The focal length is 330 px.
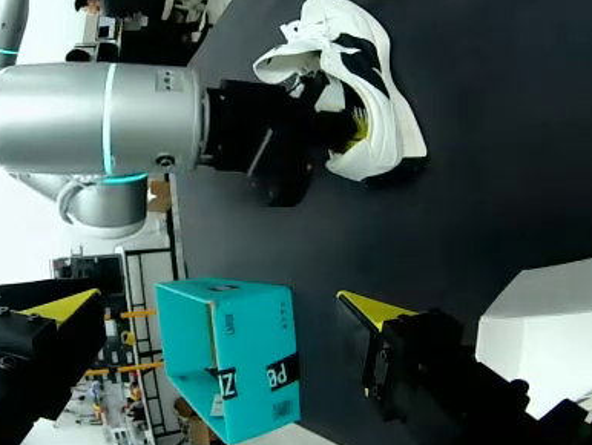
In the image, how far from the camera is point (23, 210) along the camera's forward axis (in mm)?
2322

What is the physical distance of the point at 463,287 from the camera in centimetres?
33.0

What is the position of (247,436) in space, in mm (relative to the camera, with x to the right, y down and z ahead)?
(-61, 399, 502)

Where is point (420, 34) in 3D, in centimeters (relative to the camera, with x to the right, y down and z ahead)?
(16.6, -21.5, 32.7)

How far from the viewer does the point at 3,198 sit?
2.190 metres

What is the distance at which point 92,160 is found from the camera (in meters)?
0.210

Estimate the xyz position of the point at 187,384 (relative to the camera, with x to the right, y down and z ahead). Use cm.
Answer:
(-25.5, 43.6, 74.6)

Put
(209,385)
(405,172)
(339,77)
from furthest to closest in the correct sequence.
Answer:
(209,385) → (405,172) → (339,77)

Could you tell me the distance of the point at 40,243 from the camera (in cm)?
241.6

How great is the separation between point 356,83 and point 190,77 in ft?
0.599

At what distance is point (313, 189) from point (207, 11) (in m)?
2.856

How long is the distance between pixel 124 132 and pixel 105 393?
355.3 centimetres

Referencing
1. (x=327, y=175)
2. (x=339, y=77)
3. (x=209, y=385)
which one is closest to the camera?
(x=339, y=77)

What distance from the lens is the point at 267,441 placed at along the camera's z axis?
220.3cm

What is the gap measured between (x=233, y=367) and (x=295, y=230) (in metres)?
0.256

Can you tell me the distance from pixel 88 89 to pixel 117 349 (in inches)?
115.04

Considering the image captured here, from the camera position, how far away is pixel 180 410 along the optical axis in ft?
9.917

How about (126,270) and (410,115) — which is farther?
(126,270)

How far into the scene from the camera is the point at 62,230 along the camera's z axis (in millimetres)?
2562

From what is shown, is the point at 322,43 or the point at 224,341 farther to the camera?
the point at 224,341

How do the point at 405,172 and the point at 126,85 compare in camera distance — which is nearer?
the point at 126,85

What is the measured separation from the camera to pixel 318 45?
33.1cm

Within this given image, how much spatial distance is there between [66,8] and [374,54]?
4267 mm
